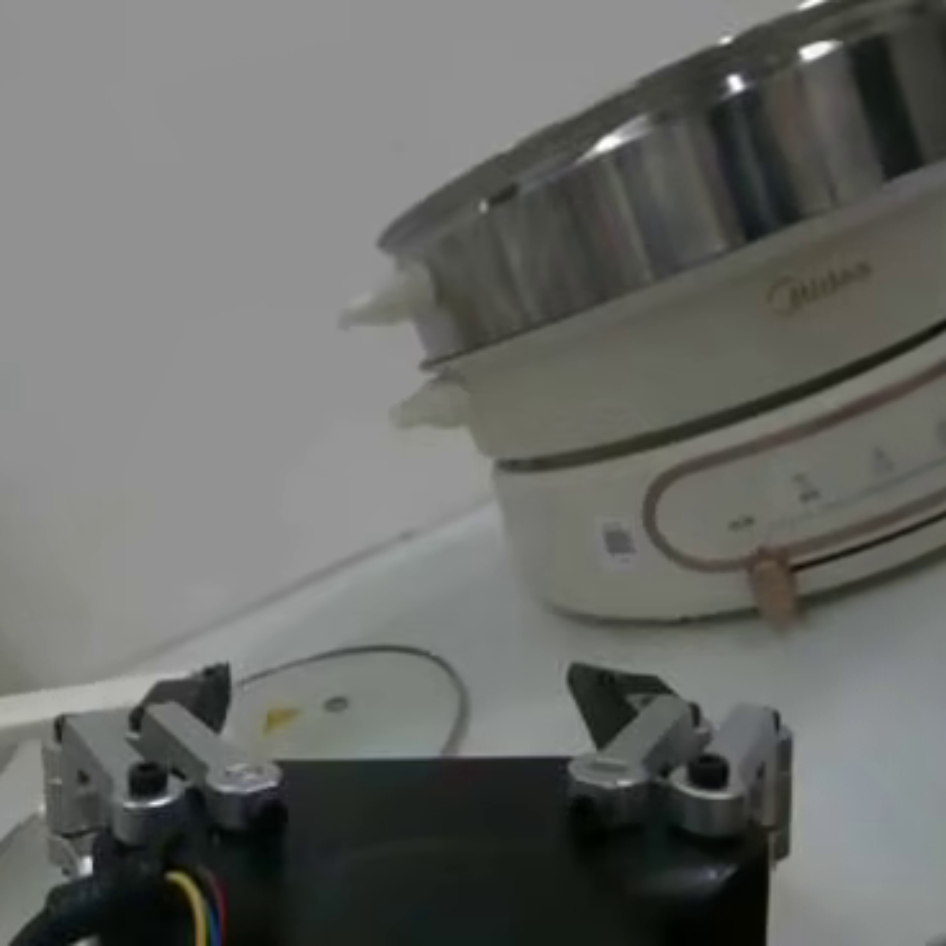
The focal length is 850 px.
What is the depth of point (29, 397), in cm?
73.7
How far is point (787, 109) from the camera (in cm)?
30.3
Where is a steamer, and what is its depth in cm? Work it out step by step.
Pixel: (687, 178)
Edge pixels: (615, 94), (865, 576)
Size in pixels = √((865 - 615)² + (576 - 94)²) = 543 px
True size ≈ 20.8 cm
Depth = focal length × true size / size in pixels = 850 × 20.8 / 543 = 32.6 cm
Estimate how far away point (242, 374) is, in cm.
74.6
